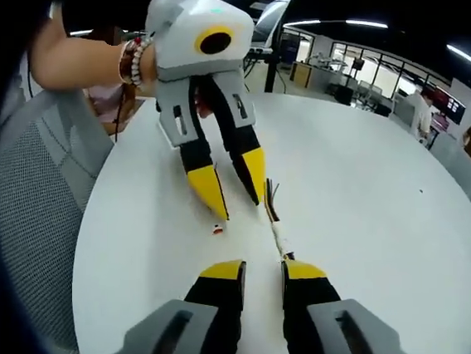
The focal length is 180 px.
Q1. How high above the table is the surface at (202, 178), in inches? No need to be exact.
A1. Approximately 2 inches

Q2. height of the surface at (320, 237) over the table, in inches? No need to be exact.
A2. Approximately 0 inches

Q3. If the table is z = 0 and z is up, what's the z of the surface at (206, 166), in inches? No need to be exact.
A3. Approximately 2 inches

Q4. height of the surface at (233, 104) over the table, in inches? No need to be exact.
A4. Approximately 4 inches

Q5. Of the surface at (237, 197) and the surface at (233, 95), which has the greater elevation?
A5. The surface at (233, 95)

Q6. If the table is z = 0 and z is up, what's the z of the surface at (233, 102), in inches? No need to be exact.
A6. Approximately 4 inches

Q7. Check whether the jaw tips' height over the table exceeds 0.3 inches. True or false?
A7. True

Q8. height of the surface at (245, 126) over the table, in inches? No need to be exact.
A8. Approximately 3 inches

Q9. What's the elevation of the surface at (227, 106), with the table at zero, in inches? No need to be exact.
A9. Approximately 4 inches

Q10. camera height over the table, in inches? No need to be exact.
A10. Approximately 6 inches

